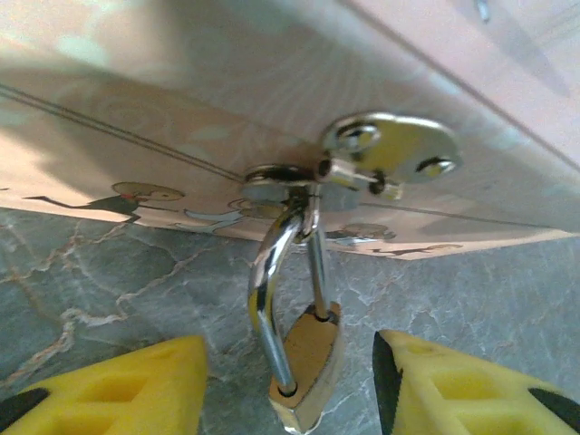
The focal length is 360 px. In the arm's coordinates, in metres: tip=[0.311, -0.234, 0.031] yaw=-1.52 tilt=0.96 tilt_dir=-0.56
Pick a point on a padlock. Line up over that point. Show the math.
Padlock: at (306, 362)
Where the gripper would land: (290, 350)
Gap right in the image ≈ 0.003 m
Gap up in the image ≈ -0.002 m
Image right, in the arm's axes = (cos(yaw), sin(yaw)) = (cos(-1.52), sin(-1.52)) = (0.051, -0.999)
Image up, in the arm's axes = (-sin(yaw), cos(yaw)) = (0.999, 0.051)
Move = gap right × image right + gap up × image up = 0.003 × (0.051, -0.999) + (-0.002) × (0.999, 0.051) = (-0.002, -0.003) m
New position = tip + move = (0.311, -0.234) + (-0.002, -0.003) = (0.309, -0.237) m
Distance to move = √((-0.002)² + (-0.003)²) = 0.004 m
Lined up before moving (within 0.02 m)? 0.004 < 0.02, so yes
